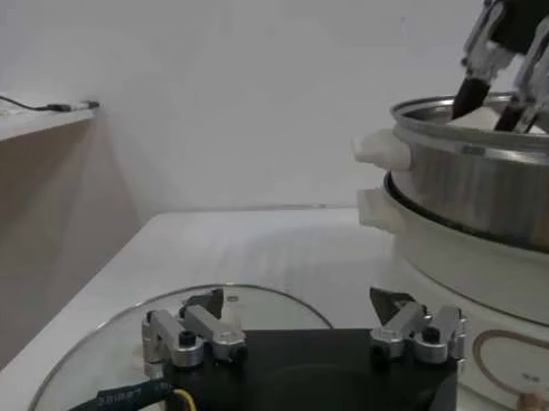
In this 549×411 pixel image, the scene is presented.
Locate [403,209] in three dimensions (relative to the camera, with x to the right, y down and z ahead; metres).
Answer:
(0.111, 0.003, 0.316)

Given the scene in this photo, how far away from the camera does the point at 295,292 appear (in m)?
0.461

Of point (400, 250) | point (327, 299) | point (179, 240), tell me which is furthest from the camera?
point (179, 240)

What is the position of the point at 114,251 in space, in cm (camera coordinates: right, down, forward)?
(-34.1, 9.9, 78.4)

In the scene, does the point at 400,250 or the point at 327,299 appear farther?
the point at 327,299

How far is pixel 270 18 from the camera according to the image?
611 millimetres

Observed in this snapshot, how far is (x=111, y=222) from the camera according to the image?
0.762 metres

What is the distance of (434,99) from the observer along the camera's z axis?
425mm

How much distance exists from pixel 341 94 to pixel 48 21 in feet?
1.730

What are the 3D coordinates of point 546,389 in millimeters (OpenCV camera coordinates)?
(192, 130, 253)

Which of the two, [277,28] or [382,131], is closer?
[382,131]

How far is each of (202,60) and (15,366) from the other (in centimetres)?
51.7

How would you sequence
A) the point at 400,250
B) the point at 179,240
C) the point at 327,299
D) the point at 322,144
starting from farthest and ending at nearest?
the point at 322,144 > the point at 179,240 > the point at 327,299 > the point at 400,250

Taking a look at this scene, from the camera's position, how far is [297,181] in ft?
2.314

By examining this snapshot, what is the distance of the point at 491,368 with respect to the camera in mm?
274

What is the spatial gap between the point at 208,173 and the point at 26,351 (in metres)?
0.413

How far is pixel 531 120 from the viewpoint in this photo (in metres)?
0.246

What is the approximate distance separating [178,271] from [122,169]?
1.005 ft

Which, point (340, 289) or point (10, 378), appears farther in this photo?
point (340, 289)

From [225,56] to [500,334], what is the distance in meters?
0.573

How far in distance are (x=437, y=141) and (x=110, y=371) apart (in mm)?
356

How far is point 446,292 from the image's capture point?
297 millimetres

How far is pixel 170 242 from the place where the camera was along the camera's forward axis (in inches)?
23.91
